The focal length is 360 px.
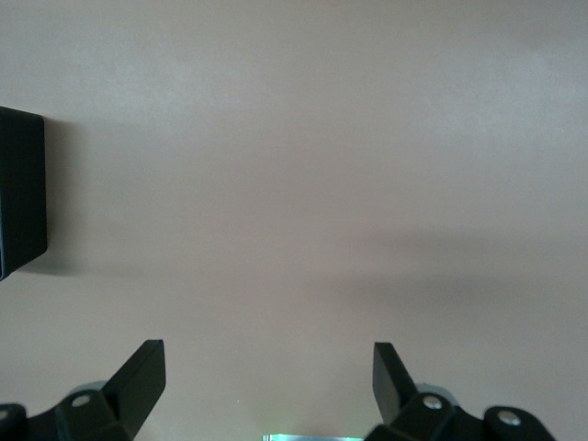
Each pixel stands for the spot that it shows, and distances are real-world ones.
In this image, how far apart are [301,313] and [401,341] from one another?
0.181 metres

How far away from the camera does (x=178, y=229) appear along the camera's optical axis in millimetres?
569

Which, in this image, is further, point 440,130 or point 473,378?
point 473,378

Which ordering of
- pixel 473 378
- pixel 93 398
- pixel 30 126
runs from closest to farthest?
pixel 93 398, pixel 30 126, pixel 473 378

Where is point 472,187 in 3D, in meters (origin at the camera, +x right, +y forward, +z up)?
(0.280, 0.563, 0.054)

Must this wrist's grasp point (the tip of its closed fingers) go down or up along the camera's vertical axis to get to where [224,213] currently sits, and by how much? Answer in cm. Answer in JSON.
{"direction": "up", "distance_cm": 7.3}

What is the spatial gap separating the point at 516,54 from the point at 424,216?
0.272 meters

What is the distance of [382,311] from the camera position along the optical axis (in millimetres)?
605

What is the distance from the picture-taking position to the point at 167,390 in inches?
24.82

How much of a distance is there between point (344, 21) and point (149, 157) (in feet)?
1.160

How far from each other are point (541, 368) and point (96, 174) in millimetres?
828

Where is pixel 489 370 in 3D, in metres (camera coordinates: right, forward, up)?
(0.346, 0.632, -0.267)

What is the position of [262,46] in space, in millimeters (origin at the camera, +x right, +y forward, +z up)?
(-49, 514, 255)

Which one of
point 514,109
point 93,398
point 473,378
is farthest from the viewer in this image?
point 473,378

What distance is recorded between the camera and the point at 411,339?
0.617 meters

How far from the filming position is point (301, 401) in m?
0.640

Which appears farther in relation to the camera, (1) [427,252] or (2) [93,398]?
(1) [427,252]

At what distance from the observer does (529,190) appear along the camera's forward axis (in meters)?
0.565

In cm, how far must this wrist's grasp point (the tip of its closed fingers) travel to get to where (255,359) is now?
49.5

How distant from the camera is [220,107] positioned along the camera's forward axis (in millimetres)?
531

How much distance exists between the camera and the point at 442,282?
0.596 metres

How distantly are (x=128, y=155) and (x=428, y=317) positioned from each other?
1.829 feet

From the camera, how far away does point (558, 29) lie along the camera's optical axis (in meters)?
0.515

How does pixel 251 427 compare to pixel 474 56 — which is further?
pixel 251 427

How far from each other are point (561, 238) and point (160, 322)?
68.7 cm

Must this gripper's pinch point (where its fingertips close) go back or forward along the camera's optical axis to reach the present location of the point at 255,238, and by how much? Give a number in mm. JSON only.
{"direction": "forward", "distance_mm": 411}

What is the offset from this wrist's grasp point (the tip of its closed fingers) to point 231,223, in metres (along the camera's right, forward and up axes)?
(-0.093, 0.405, 0.057)
